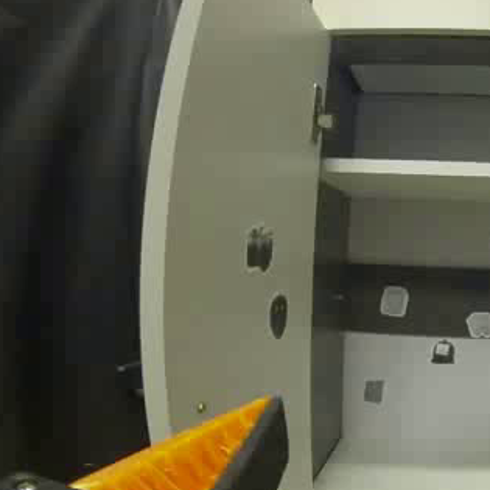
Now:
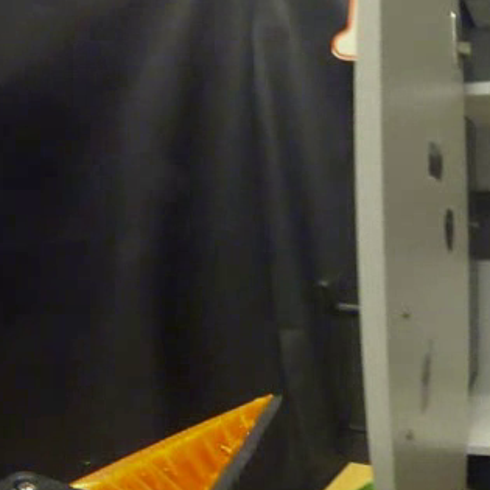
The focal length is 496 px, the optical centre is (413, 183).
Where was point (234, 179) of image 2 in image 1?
[104, 225]
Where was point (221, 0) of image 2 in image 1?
[116, 37]
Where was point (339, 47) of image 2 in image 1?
hidden
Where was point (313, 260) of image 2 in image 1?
hidden
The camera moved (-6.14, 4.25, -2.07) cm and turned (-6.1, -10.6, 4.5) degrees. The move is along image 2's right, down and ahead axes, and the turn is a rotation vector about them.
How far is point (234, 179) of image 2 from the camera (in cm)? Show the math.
In image 1: (104, 225)
Lens distortion: too large to triangulate
Estimated depth ≈ 85.1 cm
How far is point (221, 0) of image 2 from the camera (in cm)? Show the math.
In image 1: (116, 37)
Lens distortion: too large to triangulate
Estimated depth ≈ 84.6 cm
